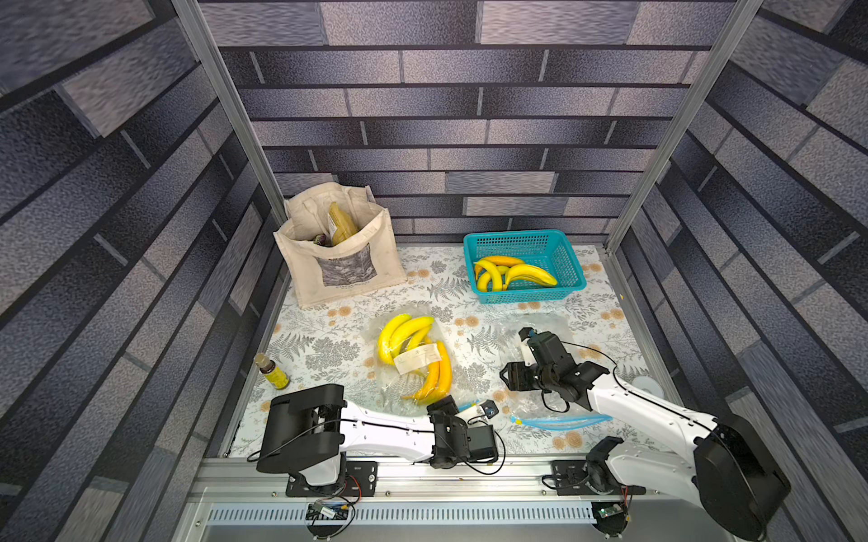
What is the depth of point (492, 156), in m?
1.006
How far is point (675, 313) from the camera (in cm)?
94.2
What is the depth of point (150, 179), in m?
0.625
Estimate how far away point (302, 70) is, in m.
0.815
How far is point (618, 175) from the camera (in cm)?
105.3
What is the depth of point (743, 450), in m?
0.452
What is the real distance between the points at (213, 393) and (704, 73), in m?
1.436
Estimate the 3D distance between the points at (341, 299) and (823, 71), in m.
1.195
